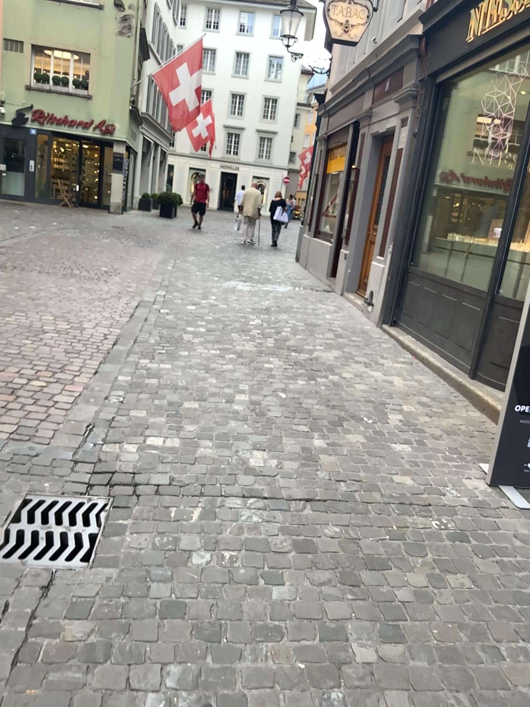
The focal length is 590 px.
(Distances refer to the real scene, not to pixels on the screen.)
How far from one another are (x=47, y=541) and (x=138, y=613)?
21.9 inches

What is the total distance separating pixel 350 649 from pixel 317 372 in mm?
2995

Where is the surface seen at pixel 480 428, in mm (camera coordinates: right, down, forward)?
(1470, 559, 4008)

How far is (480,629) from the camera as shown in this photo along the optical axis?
203 centimetres

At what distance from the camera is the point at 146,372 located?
14.0 ft

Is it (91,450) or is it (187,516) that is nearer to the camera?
(187,516)

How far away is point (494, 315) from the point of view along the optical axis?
15.0 feet

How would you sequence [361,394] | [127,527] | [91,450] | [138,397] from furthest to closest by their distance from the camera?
1. [361,394]
2. [138,397]
3. [91,450]
4. [127,527]

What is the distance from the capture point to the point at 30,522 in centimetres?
238

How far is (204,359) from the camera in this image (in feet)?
15.5

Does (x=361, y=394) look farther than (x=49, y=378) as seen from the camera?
Yes

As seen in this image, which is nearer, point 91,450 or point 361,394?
point 91,450

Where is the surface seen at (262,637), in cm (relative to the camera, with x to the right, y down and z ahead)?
(-1, 93, 188)

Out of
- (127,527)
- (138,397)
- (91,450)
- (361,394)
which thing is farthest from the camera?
(361,394)

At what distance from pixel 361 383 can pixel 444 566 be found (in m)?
2.35

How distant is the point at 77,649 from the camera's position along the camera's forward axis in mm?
1756

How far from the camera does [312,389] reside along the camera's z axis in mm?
4363

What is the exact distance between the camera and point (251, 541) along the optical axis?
7.89 ft

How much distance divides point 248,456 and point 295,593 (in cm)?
112

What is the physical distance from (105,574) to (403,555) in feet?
3.88

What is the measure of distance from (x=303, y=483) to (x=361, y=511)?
34cm

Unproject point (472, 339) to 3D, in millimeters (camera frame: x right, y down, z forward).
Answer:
(1712, -50, 4852)

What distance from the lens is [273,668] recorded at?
177 cm
